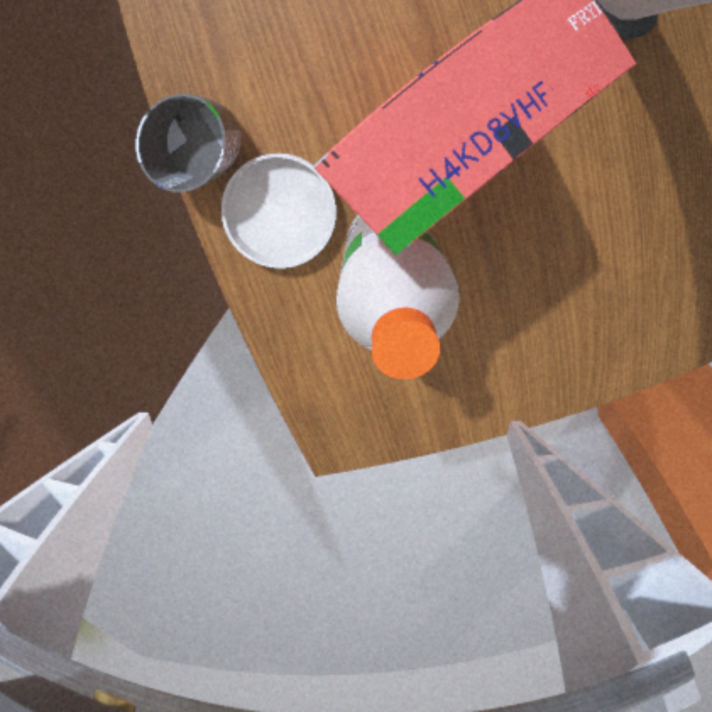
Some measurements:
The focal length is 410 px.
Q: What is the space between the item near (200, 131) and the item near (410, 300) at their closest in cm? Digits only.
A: 10.5
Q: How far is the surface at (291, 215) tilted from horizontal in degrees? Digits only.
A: 0
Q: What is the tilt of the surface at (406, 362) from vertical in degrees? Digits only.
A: 90
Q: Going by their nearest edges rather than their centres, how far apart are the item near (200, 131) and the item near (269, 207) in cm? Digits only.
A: 0.7
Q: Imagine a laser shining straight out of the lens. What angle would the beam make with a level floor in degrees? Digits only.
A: 58
